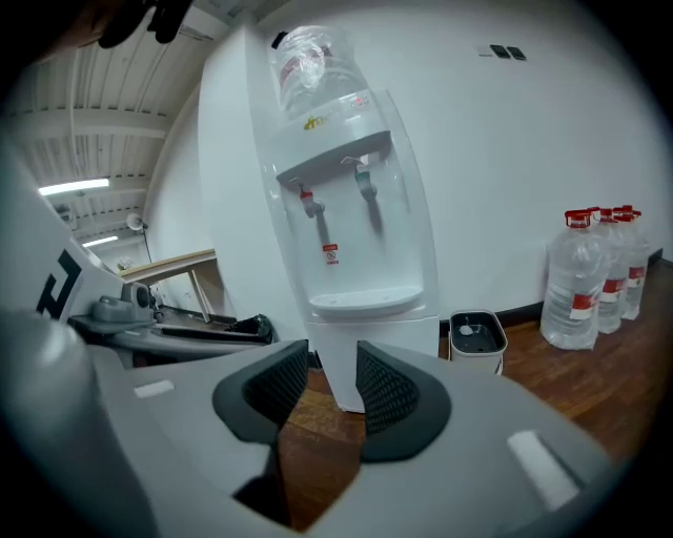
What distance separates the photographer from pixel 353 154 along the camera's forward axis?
0.252 meters

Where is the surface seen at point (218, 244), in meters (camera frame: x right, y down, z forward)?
(-0.638, -0.104, 0.740)

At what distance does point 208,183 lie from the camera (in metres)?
0.679

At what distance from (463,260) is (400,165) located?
1.659 ft

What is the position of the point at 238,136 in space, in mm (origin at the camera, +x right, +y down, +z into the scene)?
(-443, -580, 533)

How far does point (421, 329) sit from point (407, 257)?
0.142 meters

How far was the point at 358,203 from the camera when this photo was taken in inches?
11.31

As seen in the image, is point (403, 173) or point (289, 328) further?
point (289, 328)

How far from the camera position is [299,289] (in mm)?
350

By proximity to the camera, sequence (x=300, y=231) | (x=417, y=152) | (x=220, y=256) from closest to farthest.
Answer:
(x=300, y=231) < (x=417, y=152) < (x=220, y=256)

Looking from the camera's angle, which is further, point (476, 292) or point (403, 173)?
point (476, 292)

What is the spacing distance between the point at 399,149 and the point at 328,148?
0.399 feet

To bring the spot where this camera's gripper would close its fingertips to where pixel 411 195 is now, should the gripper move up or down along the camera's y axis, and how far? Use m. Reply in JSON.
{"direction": "up", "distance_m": 0.162}

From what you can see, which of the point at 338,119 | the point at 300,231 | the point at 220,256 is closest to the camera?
the point at 338,119

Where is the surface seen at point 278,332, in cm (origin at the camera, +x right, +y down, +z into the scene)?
(-27.9, 33.5, 70.4)

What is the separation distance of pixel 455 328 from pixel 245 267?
91.5 centimetres

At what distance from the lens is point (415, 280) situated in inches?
10.46

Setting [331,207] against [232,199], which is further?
[232,199]

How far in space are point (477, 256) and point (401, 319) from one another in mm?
498

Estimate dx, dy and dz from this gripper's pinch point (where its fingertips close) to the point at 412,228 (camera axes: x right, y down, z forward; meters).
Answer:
(0.137, -0.112, 0.142)

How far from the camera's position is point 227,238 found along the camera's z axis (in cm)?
69.2

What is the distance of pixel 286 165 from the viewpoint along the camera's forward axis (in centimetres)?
28.1

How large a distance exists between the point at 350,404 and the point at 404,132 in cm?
68.8

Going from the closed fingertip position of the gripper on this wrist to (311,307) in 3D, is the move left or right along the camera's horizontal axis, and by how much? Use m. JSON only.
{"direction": "left", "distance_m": 0.047}

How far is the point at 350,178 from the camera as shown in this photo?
0.912 ft

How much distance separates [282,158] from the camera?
0.920ft

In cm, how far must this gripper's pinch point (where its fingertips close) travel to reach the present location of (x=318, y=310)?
23.2
